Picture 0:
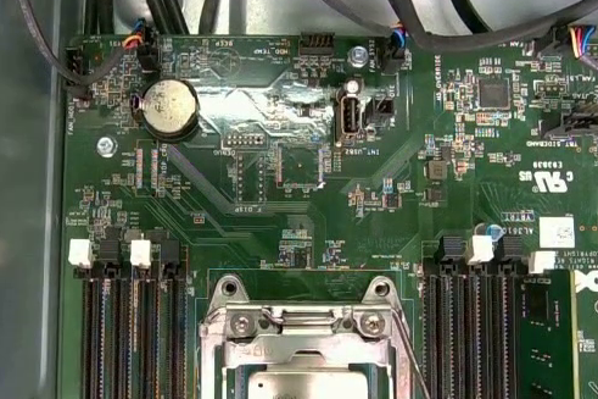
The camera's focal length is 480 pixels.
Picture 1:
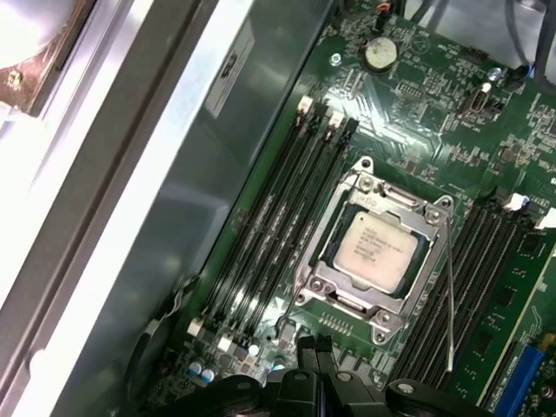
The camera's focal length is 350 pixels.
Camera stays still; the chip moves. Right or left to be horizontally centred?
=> left
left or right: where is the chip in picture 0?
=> right
